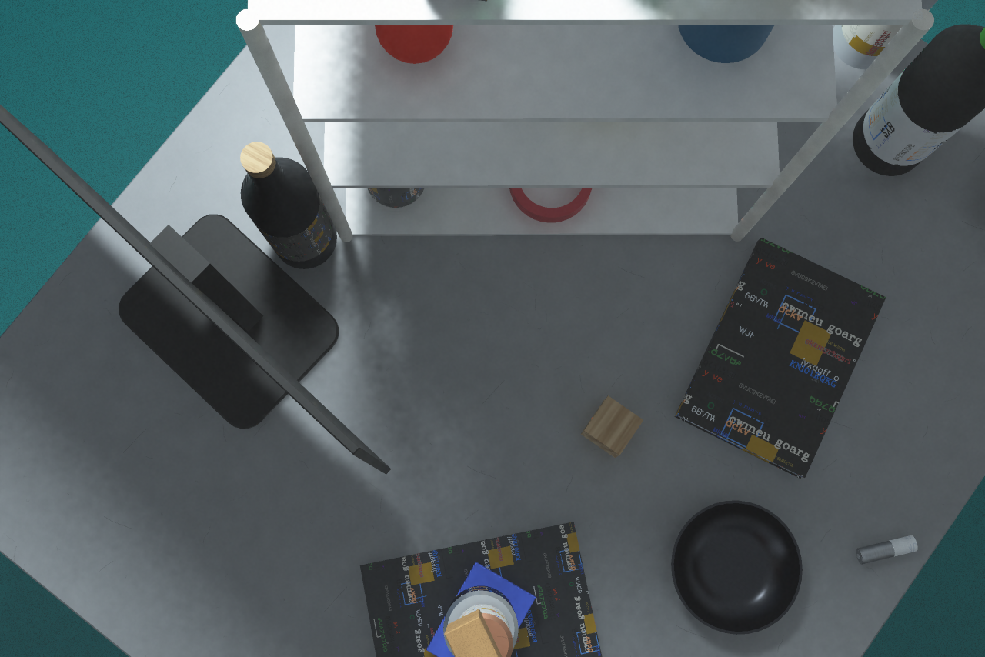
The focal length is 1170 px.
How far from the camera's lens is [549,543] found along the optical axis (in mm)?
1308

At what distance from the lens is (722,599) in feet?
4.291

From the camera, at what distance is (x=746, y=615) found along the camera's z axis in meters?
1.296

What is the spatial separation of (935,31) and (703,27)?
1.523 metres

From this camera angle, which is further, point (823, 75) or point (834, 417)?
point (834, 417)

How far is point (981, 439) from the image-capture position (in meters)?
1.345

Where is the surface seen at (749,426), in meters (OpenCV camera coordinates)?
(0.292, 0.111, 1.326)

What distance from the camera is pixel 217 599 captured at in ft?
4.287

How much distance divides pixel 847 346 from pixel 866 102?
30.7 centimetres

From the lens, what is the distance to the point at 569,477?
1.334m

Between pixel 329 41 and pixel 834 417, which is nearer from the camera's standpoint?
pixel 329 41

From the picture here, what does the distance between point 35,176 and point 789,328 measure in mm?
1507

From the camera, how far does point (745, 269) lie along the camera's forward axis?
1364 mm

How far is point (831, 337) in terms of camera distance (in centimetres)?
134.4

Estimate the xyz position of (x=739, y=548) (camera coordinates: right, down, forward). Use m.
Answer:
(0.279, 0.248, 1.318)

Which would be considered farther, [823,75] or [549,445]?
[549,445]

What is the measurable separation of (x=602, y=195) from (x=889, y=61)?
1.807 ft

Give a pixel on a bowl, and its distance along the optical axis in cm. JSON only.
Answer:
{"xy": [736, 567], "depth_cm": 131.4}

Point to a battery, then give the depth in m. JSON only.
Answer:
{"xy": [886, 549], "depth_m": 1.305}
